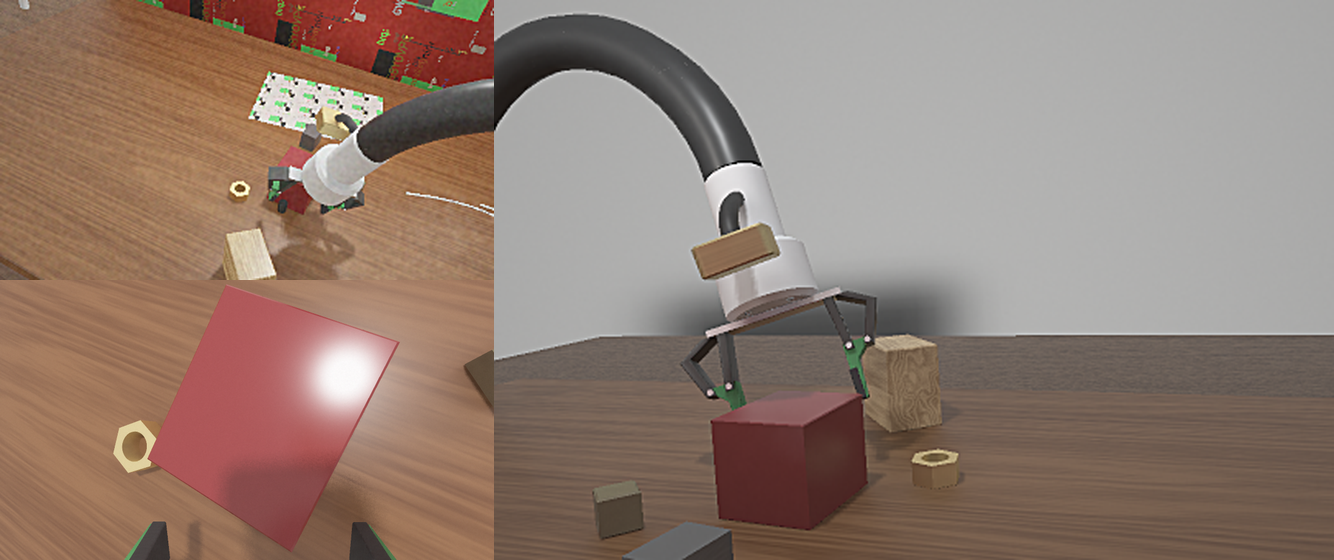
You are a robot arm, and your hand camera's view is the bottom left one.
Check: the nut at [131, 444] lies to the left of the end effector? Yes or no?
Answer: yes
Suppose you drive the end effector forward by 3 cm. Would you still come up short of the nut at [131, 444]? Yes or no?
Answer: yes
